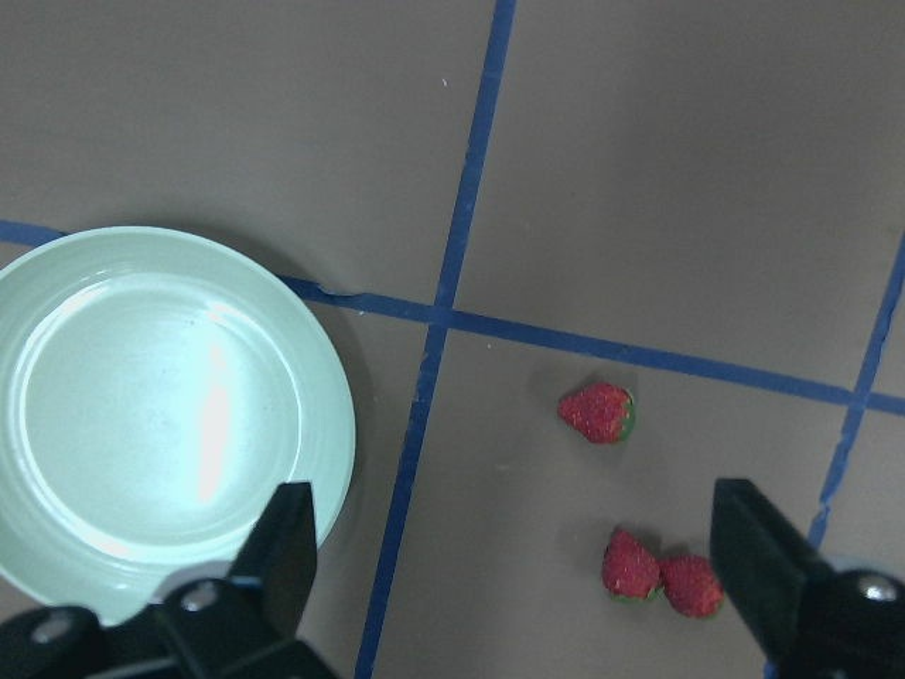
To line the gripper up with the red strawberry at (693, 587), it should move 107mm to the right and 132mm down.
Along where the gripper points, the separation between its tips and the red strawberry at (693, 587) is 172mm.
The off-center distance of the pale mint plate at (174, 385) from the gripper centerline is 161mm to the left.
Depth-wise, along the approach, the pale mint plate at (174, 385) lies in front of the fingers by 168mm.
